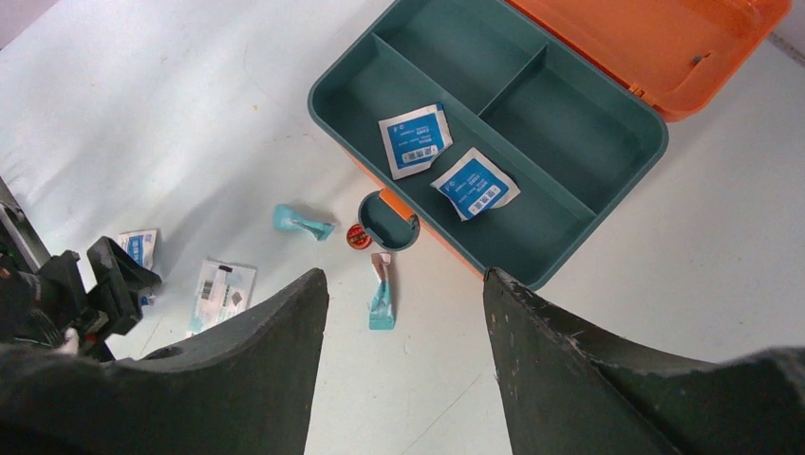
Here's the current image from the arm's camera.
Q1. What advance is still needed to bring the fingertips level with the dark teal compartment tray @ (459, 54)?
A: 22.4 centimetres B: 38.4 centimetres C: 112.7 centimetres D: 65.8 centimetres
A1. A

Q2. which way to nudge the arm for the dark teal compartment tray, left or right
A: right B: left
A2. A

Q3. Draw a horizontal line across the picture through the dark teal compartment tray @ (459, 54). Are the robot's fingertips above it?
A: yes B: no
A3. B

